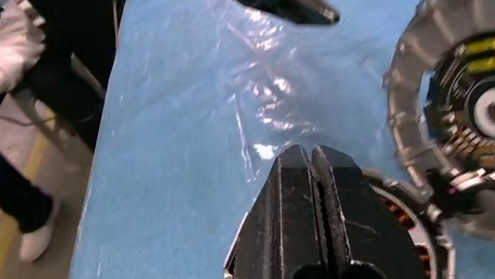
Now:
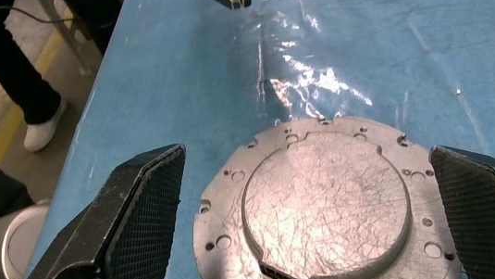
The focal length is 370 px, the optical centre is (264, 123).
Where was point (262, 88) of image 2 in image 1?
[247, 154]
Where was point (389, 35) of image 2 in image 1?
[352, 82]
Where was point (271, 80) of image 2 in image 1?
[254, 145]
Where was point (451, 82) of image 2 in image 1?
hidden
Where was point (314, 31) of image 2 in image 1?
[284, 92]
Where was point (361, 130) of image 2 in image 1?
hidden
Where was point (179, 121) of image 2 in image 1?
[175, 201]
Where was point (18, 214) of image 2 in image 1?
out of view
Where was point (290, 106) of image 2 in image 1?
hidden
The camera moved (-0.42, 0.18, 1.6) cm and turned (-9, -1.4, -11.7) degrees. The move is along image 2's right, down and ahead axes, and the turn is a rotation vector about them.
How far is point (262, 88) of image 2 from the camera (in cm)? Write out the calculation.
In image 1: (247, 154)
Lens distortion: small
Corrected for the turn = (247, 154) rotated by (9, 1.4, 11.7) degrees = (256, 93)
Shift in x = 256 − 262 = -6 px, too small to triangulate
Estimated depth ≈ 23.1 cm
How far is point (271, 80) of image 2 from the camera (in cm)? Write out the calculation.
In image 1: (254, 145)
Lens distortion: small
Corrected for the turn = (254, 145) rotated by (9, 1.4, 11.7) degrees = (265, 86)
Shift in x = 265 − 271 = -6 px, too small to triangulate
Estimated depth ≈ 23.4 cm
